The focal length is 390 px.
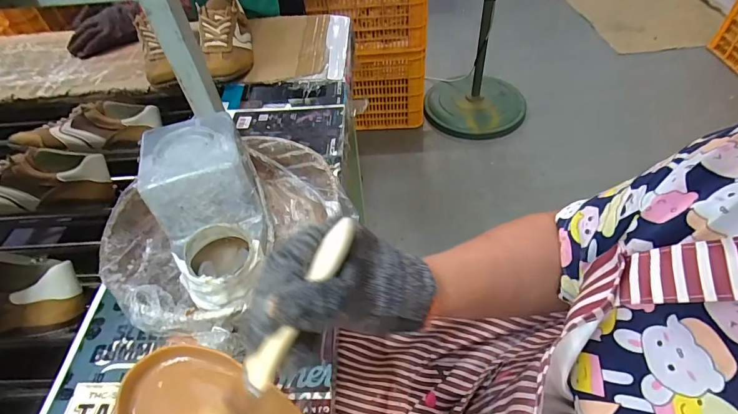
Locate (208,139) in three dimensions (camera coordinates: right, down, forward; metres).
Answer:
(-0.174, -0.072, 0.421)

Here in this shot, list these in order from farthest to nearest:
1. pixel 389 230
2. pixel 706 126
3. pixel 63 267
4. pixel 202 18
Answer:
1. pixel 706 126
2. pixel 389 230
3. pixel 202 18
4. pixel 63 267

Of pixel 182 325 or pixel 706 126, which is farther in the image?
pixel 706 126

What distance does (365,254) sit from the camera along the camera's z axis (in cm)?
23.1

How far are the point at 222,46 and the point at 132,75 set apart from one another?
216 millimetres

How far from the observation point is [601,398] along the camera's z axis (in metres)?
0.22

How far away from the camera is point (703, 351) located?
0.605 ft

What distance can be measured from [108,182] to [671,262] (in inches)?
26.94

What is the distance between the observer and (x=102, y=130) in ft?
2.15

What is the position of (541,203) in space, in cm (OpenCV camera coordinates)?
(67.8, -1.3, 153.2)

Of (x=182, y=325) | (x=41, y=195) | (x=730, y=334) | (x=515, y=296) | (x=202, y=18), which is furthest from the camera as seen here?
(x=202, y=18)

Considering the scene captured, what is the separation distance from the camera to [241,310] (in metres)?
0.36

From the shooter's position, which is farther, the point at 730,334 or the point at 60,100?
the point at 60,100

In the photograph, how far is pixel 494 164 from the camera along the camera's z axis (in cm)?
169.2

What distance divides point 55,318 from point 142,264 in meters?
0.13

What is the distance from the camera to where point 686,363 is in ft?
0.62

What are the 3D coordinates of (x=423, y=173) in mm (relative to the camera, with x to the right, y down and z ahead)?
(230, -142, 1663)

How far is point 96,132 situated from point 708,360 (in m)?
0.80

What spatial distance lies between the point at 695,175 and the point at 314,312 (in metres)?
0.22

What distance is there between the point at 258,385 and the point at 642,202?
262 mm

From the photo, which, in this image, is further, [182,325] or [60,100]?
[60,100]

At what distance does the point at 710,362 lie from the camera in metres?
0.18

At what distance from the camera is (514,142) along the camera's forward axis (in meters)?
1.76
